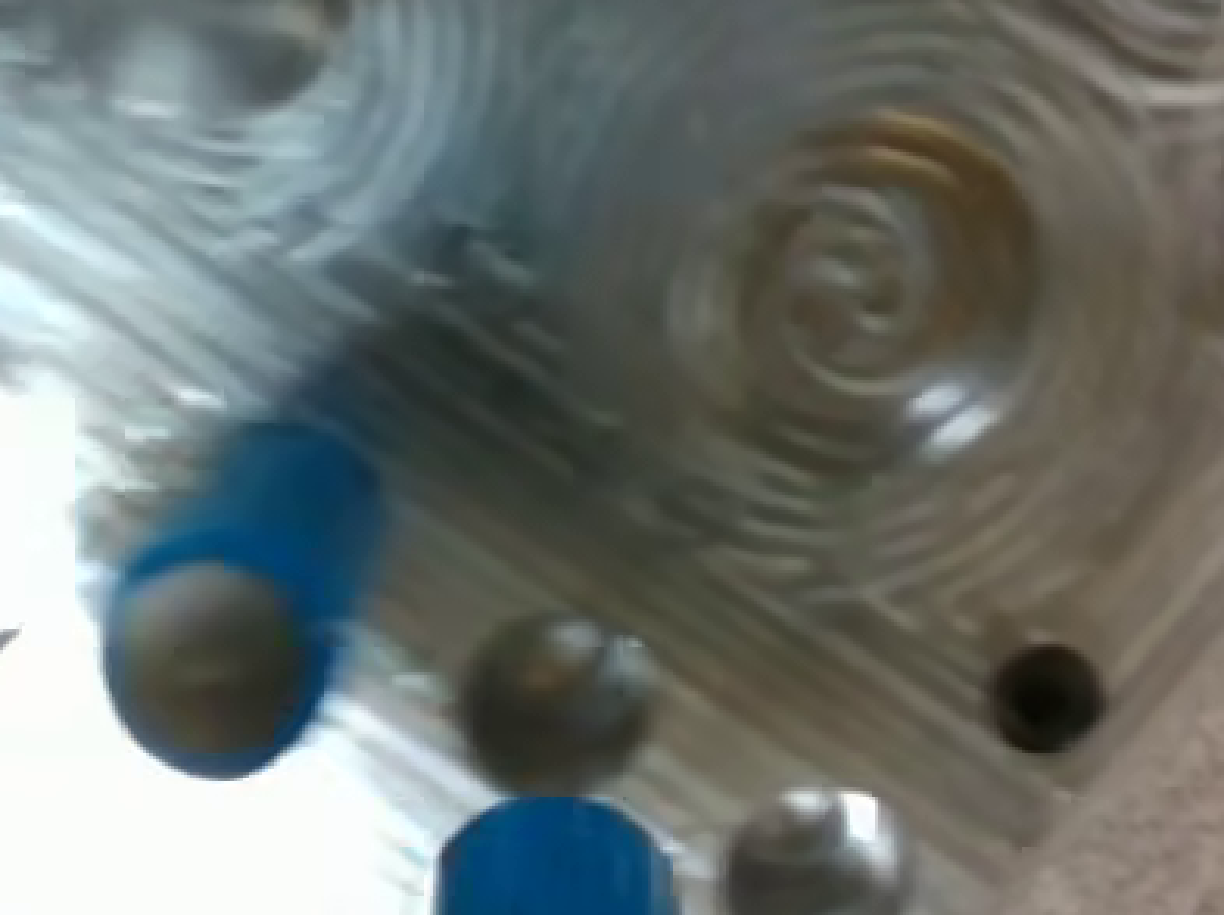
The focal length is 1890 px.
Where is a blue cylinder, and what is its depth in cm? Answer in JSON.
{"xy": [288, 515], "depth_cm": 14.0}
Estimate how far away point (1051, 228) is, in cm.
16.3
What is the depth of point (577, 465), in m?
0.168
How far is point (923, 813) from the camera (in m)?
0.176
